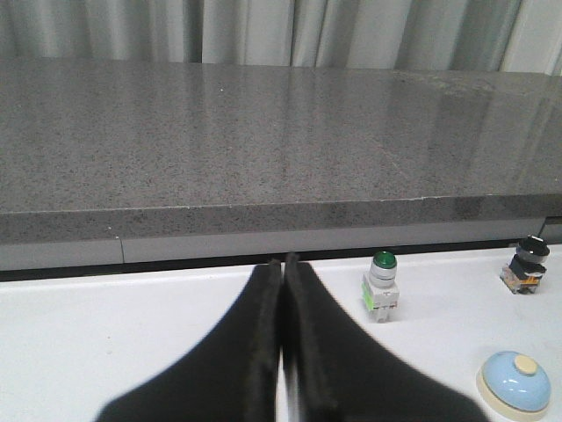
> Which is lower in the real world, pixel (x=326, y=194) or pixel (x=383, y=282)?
pixel (x=383, y=282)
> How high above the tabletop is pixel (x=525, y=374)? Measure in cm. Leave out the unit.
4.0
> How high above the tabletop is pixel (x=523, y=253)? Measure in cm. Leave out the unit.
5.6
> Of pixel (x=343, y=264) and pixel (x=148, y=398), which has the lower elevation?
pixel (x=343, y=264)
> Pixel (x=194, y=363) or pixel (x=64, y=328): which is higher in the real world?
pixel (x=194, y=363)
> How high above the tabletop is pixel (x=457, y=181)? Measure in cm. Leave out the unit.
9.5
